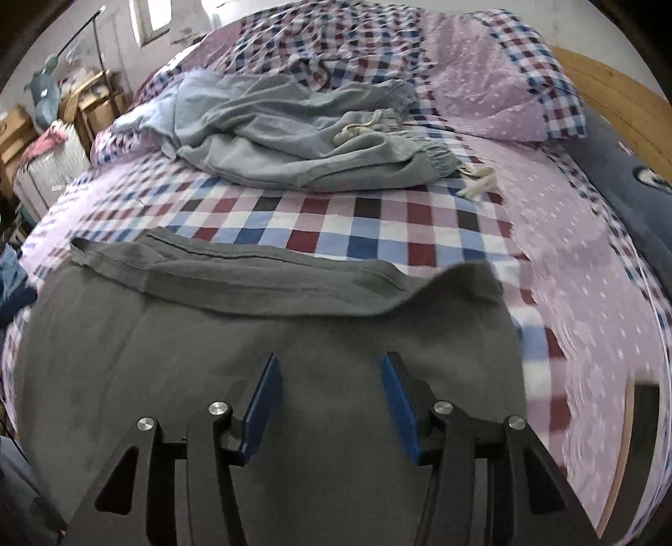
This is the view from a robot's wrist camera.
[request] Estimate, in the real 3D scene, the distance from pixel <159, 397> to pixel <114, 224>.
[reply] 32.3 cm.
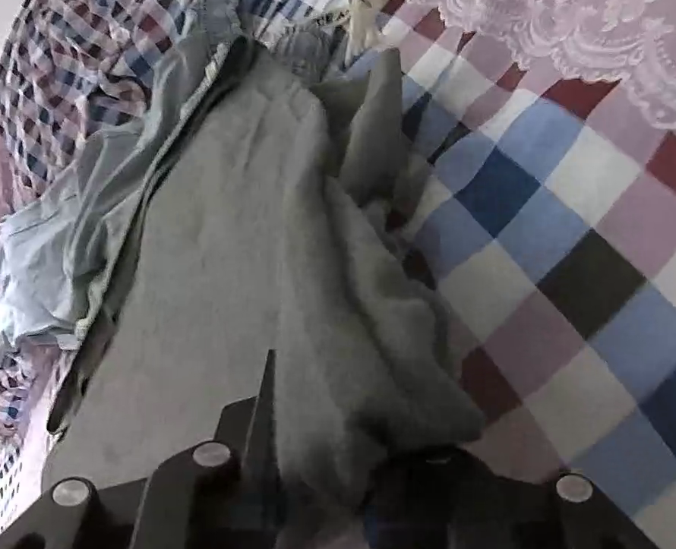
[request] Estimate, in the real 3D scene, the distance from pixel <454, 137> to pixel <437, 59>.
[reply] 7.0 cm.
